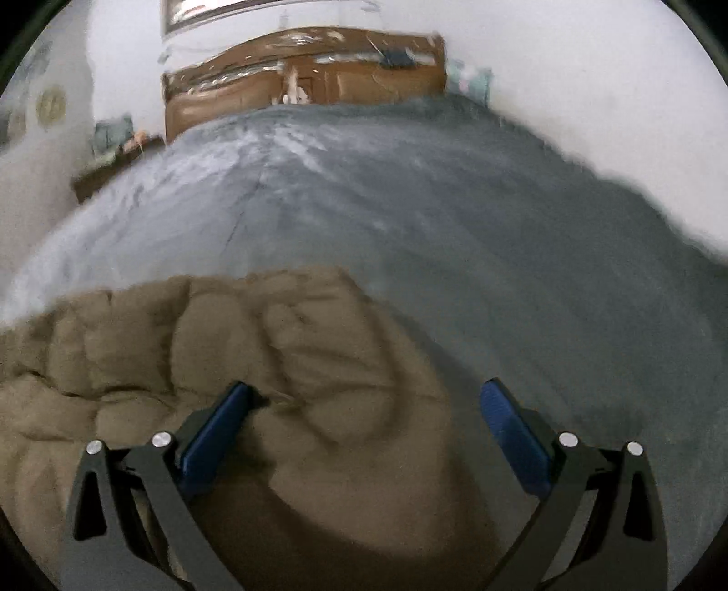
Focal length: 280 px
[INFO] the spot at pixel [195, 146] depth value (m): 0.796
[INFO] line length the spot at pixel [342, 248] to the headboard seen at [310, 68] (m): 1.465
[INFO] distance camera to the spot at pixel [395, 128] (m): 0.752
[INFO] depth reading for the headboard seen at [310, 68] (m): 1.106
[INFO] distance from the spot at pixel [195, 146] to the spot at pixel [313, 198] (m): 0.817
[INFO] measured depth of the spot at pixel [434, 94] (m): 1.219
